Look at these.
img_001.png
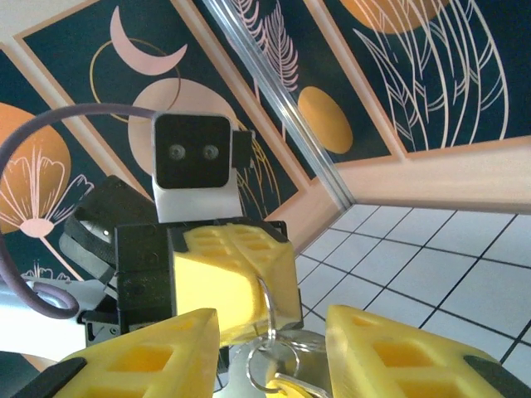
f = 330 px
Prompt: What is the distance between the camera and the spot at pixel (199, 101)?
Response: I'd estimate 77.5 centimeters.

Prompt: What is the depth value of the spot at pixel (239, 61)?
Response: Close to 80.3 centimeters.

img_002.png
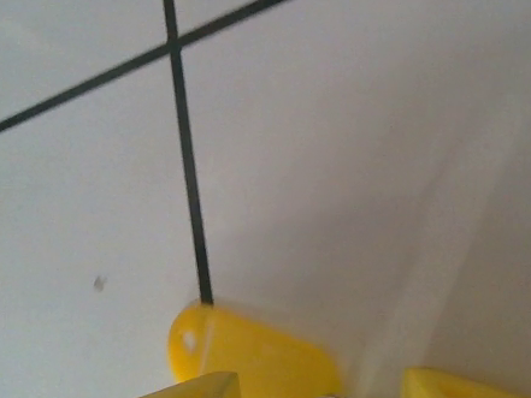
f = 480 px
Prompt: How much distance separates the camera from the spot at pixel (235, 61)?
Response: About 12.1 centimeters.

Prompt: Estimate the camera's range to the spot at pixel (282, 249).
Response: Roughly 10.9 centimeters.

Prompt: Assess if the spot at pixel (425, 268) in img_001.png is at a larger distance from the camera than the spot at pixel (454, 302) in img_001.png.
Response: Yes

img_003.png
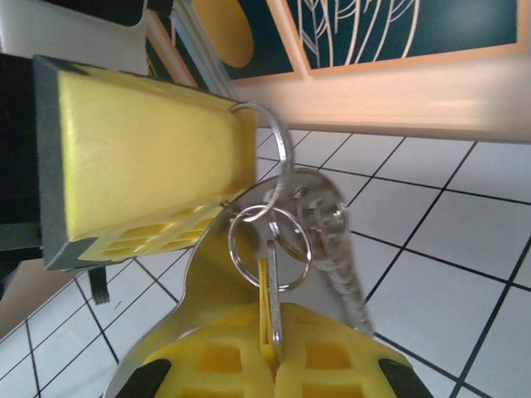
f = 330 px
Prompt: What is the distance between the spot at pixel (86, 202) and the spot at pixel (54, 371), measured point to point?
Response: They're about 52.3 centimeters apart.

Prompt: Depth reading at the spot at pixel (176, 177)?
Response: About 6.2 centimeters.

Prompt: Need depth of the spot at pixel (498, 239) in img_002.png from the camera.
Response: 8.5 centimeters, roughly.

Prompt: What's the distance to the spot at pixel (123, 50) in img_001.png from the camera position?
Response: It's roughly 71.2 centimeters from the lens.

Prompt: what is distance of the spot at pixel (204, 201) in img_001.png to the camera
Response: 19.0 centimeters or so.

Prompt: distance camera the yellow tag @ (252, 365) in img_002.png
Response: The camera is 10.7 centimeters from the yellow tag @ (252, 365) in img_002.png.

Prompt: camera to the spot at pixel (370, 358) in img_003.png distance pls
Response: Depth: 6.3 centimeters.

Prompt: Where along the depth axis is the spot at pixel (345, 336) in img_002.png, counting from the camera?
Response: Its depth is about 9.9 centimeters.

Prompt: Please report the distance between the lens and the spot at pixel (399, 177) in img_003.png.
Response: Somewhere near 44.8 centimeters.

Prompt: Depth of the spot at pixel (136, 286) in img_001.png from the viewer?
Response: About 16.9 centimeters from the camera.

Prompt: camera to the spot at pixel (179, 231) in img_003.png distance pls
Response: Around 8.1 centimeters.

